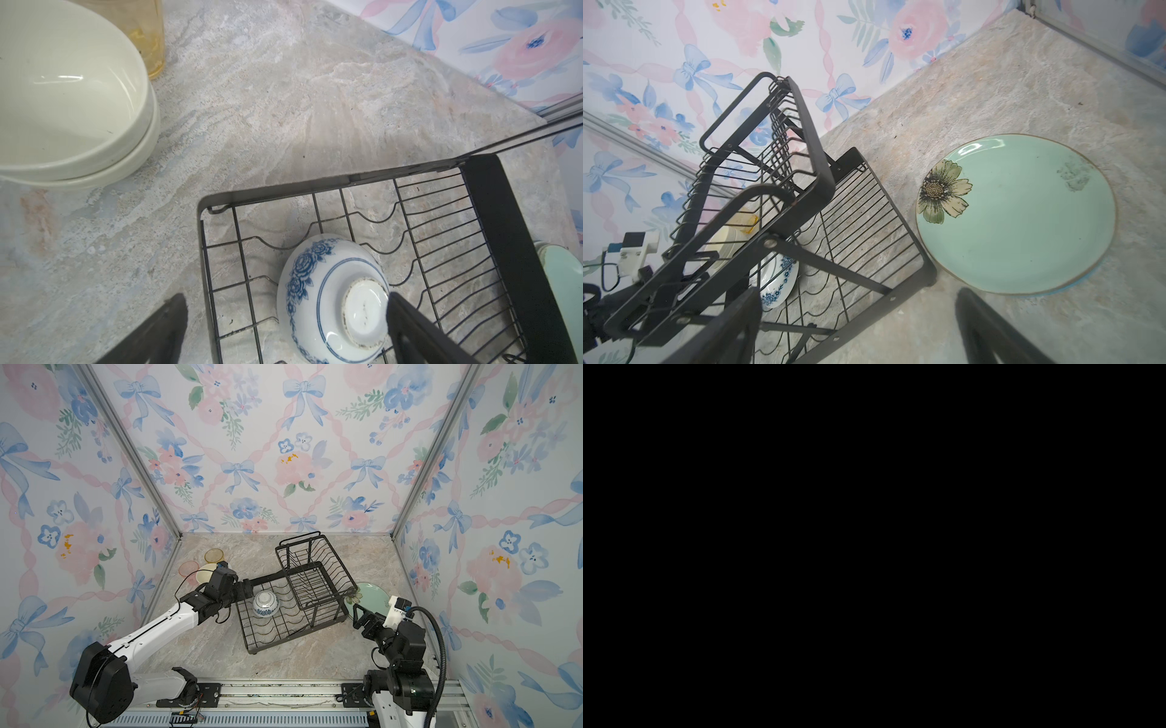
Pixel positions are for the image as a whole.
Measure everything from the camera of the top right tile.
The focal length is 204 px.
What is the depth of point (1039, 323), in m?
0.211
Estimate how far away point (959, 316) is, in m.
0.093
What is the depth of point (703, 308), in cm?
16.1
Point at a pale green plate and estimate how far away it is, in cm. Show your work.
Pixel: (1024, 220)
Endpoints: (1016, 134), (1016, 294)
Size in the image = 294 - 134 = 160 px
Physical size ≈ 19.0 cm
Distance from the camera = focal length × physical size / size in the image = 204 × 19.0 / 160 = 24.2 cm
